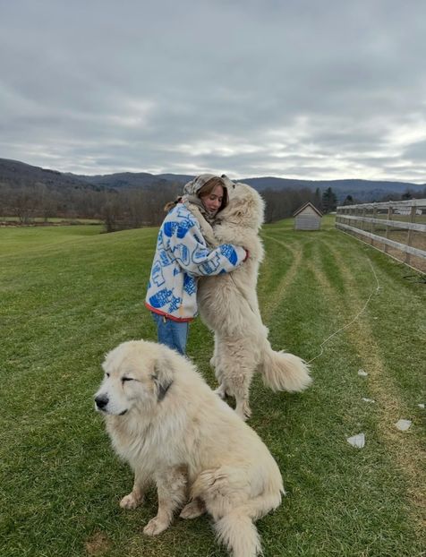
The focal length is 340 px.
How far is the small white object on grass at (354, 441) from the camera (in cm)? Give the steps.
Edges: (346, 441), (365, 441)
Actual size ≈ 20.0 cm
Size in pixels = 365 - 346 = 19 px
Distance = focal length × actual size / size in pixels = 340 × 20.0 / 19 = 357.9 cm
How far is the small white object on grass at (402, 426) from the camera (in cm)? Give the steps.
Edges: (394, 425), (411, 425)
Actual size ≈ 18.8 cm
Size in pixels = 411 - 394 = 17 px
Distance = focal length × actual size / size in pixels = 340 × 18.8 / 17 = 376.0 cm
